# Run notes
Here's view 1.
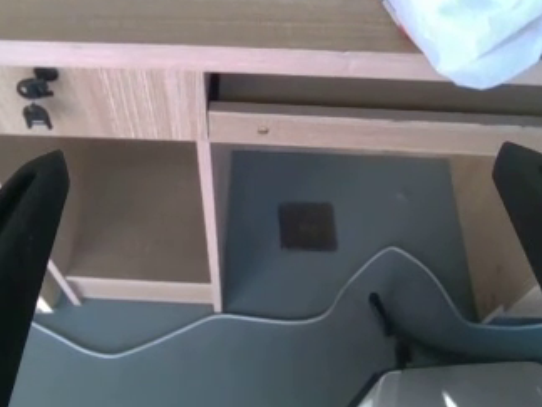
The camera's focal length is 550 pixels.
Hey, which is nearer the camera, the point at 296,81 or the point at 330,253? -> the point at 296,81
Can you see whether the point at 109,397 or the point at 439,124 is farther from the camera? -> the point at 109,397
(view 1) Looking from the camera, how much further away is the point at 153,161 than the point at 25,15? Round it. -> about 60 centimeters
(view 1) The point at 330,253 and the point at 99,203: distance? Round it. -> about 45 centimeters
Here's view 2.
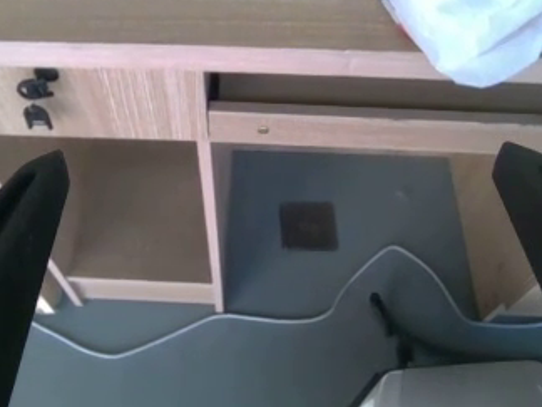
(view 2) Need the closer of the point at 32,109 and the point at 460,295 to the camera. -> the point at 32,109
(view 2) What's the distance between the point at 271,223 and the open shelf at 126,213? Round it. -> about 30 centimeters
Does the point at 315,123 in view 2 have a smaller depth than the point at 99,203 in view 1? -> yes
